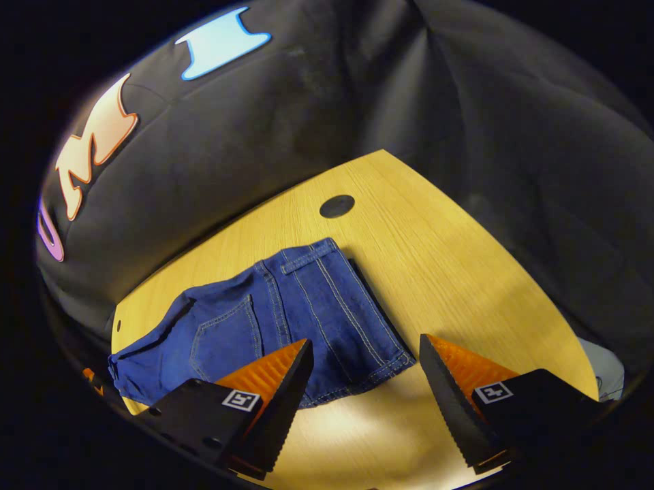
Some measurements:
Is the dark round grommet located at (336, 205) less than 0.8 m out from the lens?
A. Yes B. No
A. Yes
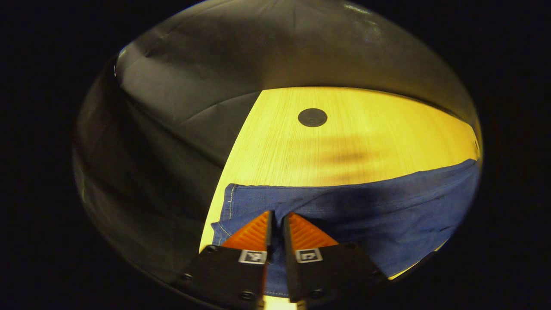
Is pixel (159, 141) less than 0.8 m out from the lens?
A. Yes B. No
A. Yes
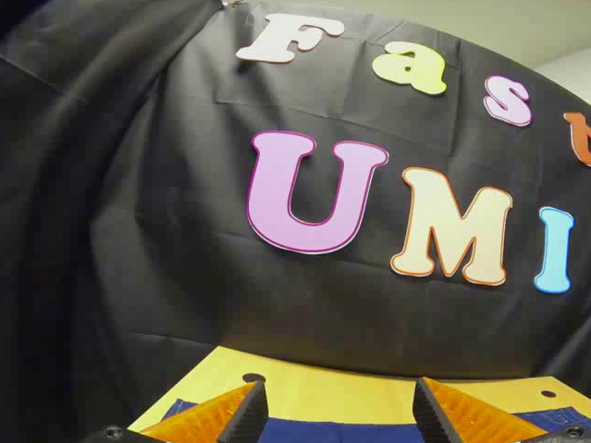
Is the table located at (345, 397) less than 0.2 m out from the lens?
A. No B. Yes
A. No
